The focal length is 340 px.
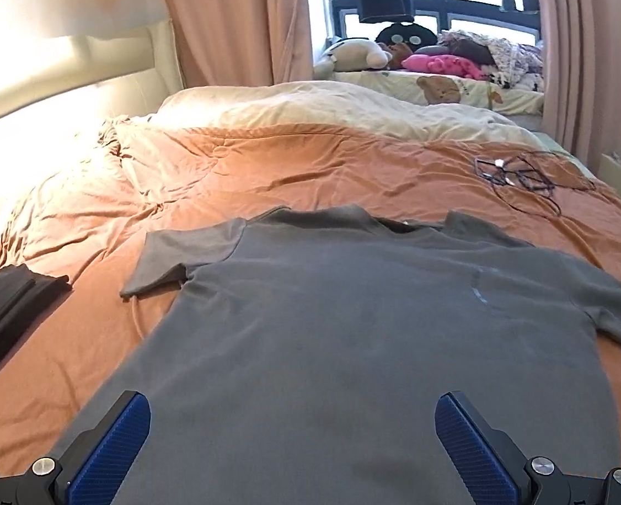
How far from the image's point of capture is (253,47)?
4.843 feet

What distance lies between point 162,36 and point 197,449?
1884mm

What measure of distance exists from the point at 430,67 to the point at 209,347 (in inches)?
67.96

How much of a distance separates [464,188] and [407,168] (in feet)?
0.56

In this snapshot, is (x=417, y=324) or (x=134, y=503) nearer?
(x=134, y=503)

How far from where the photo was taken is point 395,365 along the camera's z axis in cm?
35.8

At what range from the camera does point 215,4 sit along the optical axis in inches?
54.89

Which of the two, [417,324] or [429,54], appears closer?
[417,324]

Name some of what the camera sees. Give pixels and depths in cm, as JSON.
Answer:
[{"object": "grey T-shirt", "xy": [352, 365], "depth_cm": 35.7}, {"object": "orange bedcover", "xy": [297, 166], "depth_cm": 99.5}]

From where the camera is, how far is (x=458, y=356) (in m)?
0.37

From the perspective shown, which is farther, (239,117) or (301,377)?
(239,117)

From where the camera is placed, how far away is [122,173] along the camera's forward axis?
0.90 metres

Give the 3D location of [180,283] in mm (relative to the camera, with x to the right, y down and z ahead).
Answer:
(-199, 44, 511)

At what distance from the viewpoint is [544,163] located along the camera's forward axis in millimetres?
884

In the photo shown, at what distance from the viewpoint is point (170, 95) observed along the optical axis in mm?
1576

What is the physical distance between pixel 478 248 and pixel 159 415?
1.818ft

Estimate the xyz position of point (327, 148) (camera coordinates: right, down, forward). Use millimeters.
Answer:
(53, -309, 1015)

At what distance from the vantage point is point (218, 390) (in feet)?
1.06
